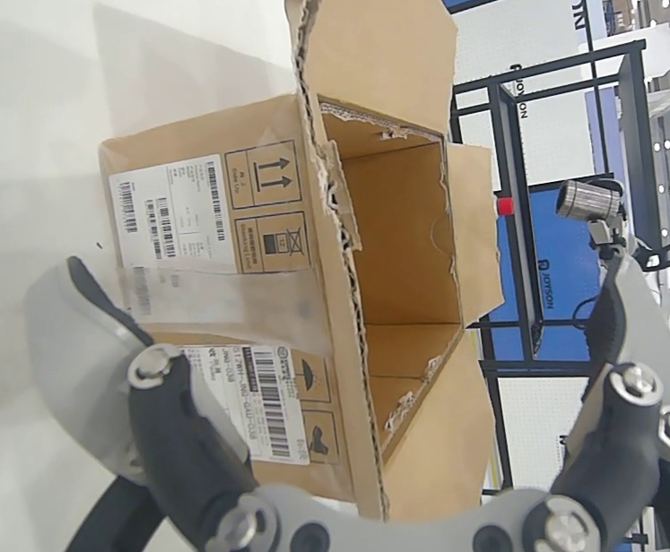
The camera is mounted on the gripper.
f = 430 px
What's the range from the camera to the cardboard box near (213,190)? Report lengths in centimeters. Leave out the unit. 26.0
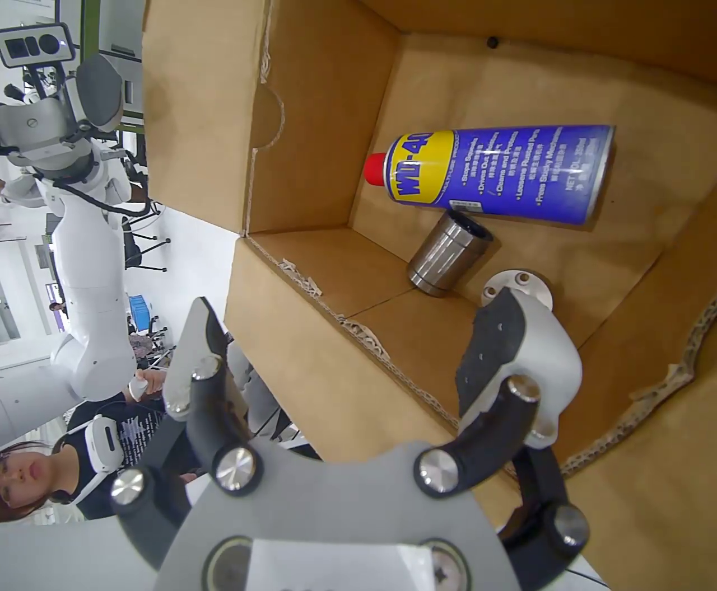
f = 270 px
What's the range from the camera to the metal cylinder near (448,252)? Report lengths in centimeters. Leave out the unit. 24.1
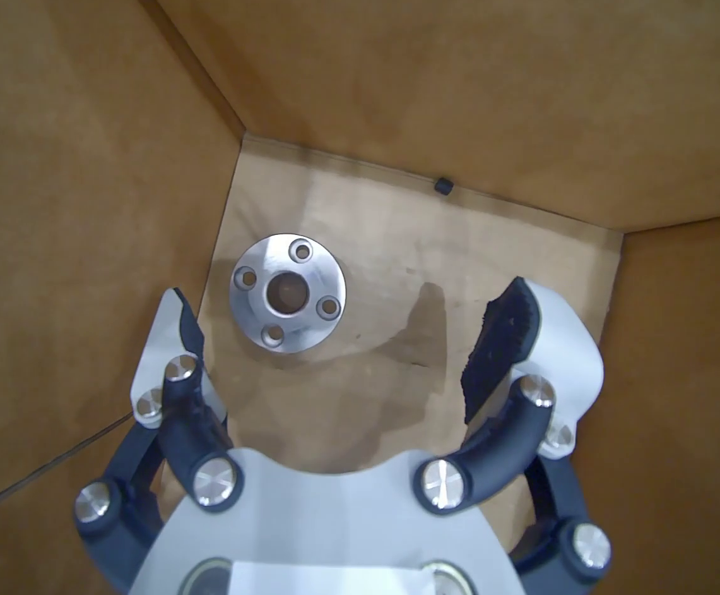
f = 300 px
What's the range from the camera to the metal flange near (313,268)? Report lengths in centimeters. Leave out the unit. 15.4
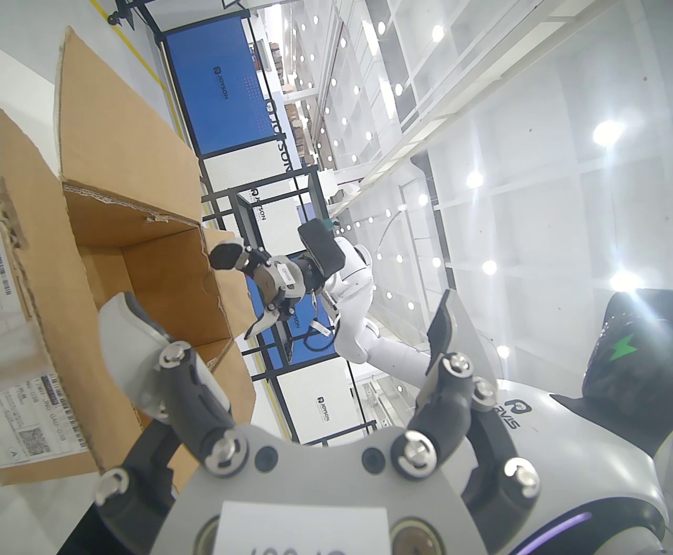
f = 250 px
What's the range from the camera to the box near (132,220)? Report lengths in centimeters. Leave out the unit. 31.4
